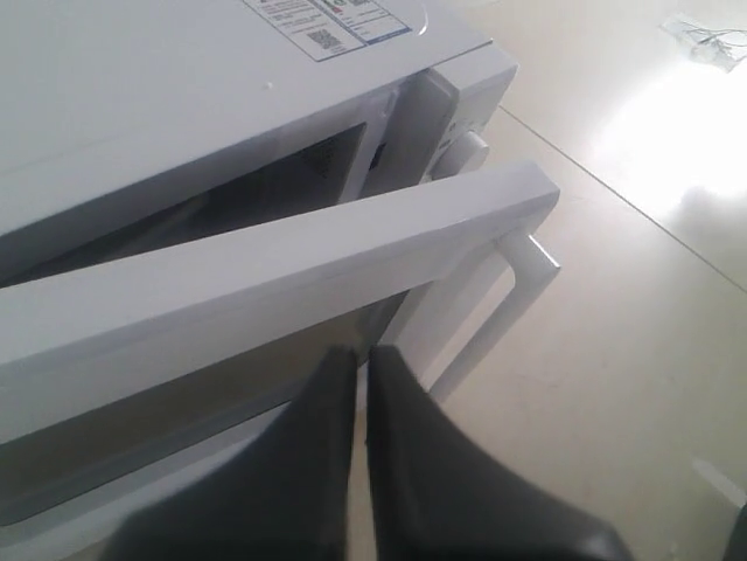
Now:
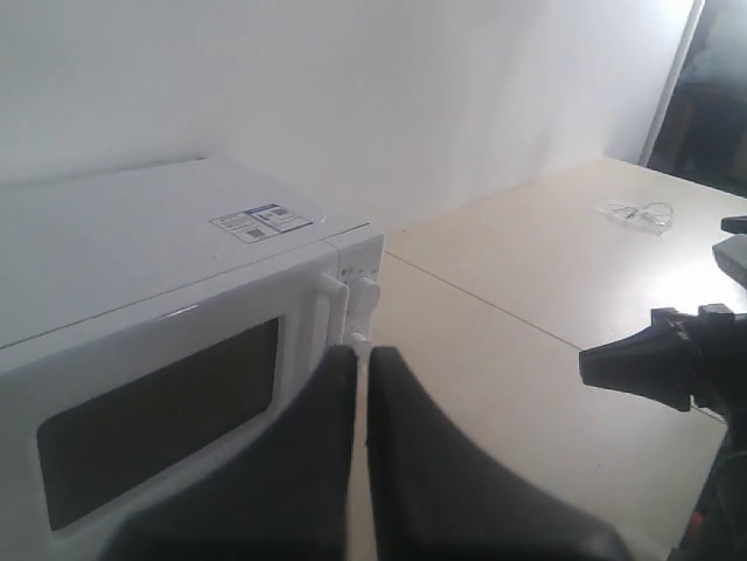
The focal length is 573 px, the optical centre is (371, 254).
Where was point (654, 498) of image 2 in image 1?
[731, 427]
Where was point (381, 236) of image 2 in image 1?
[510, 71]
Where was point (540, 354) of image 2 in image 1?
[609, 224]
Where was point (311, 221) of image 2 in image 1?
[407, 26]
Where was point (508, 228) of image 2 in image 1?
[568, 38]
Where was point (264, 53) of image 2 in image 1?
out of view
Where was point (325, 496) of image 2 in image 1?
on the gripper
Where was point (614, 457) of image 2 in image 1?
[690, 371]
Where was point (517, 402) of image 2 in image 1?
[584, 288]
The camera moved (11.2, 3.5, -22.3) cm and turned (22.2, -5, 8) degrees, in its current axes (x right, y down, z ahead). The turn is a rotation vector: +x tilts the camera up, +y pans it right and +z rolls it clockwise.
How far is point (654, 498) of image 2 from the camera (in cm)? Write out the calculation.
In image 1: (731, 427)
Lens distortion: small
Without the rotation = (731, 427) rotated by (-22.2, 5, -8) degrees = (942, 664)
Shift in x = 942 − 654 = 288 px
Pixels from centre = 942 − 371 = 571 px
Depth = (focal length × move right − pixels from centre × move ahead) ÷ shift = (573 × 11.2 − 571 × (-22.3)) ÷ 288 = (6417.6 − (-12733.3)) ÷ 288 = 19150.9 ÷ 288 = 66.5 cm
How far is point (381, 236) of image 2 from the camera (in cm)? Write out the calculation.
In image 1: (510, 71)
Lens distortion: small
Without the rotation = (510, 71) rotated by (-22.2, 5, -8) degrees = (545, 277)
Shift in x = 545 − 381 = 164 px
Pixels from centre = 545 − 371 = 174 px
Depth = (focal length × move right − pixels from centre × move ahead) ÷ shift = (573 × 11.2 − 174 × (-22.3)) ÷ 164 = (6417.6 − (-3880.2)) ÷ 164 = 10297.8 ÷ 164 = 62.8 cm
